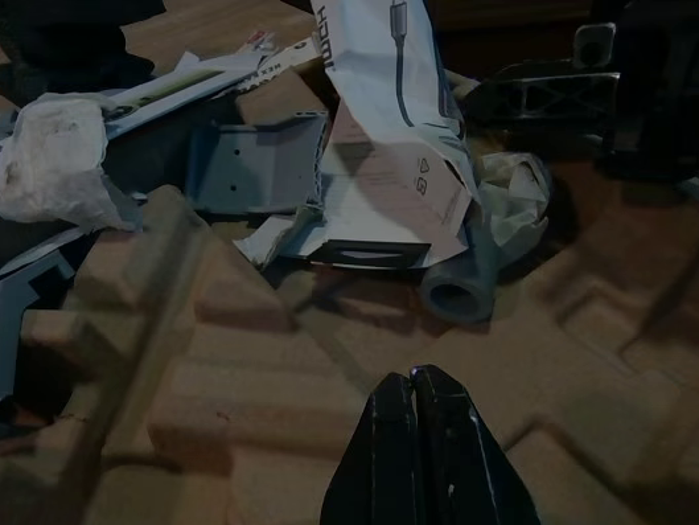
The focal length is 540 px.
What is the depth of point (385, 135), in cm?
22.2
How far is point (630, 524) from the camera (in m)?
0.17
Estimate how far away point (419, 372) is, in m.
0.10
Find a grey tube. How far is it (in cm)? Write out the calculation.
Pixel: (457, 287)
Opposite edges: (440, 317), (496, 247)
Apparent span = sqrt((496 - 440)**2 + (317 - 247)**2) = 90 px
Actual span ~ 3.7 cm
Depth = focal length * actual span / apparent span = 540 * 3.7 / 90 = 22.2 cm
